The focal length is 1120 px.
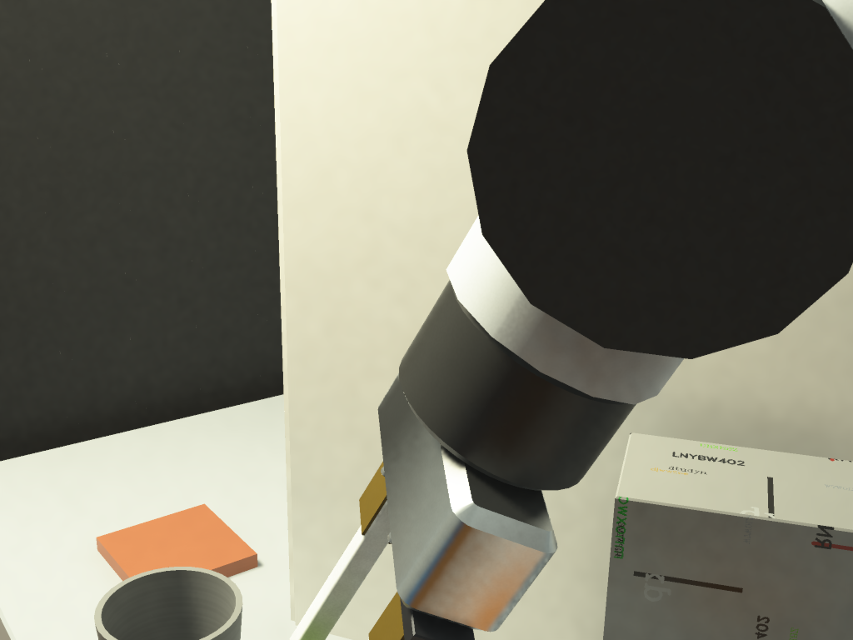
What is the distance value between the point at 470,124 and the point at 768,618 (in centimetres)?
25.3

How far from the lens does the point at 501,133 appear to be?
0.276 metres

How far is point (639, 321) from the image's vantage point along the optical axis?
0.925ft

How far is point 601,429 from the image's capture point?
329mm

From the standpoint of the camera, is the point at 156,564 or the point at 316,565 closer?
the point at 316,565

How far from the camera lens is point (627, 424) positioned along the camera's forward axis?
54.6cm

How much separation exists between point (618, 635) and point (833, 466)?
0.118 meters

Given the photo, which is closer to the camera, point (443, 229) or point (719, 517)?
point (719, 517)

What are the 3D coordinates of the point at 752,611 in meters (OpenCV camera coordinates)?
(0.133, 0.119, 0.458)

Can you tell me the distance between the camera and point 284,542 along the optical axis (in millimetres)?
749

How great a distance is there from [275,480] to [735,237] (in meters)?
0.607

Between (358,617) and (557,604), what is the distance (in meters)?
0.122

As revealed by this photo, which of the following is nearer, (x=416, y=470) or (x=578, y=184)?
(x=578, y=184)

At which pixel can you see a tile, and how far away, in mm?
(177, 545), 726 mm

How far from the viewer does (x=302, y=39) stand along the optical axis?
541 millimetres

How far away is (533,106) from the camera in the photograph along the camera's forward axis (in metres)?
0.271

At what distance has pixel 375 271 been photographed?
1.863 ft

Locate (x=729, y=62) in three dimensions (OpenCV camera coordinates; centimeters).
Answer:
(6.9, -5.9, 25.5)
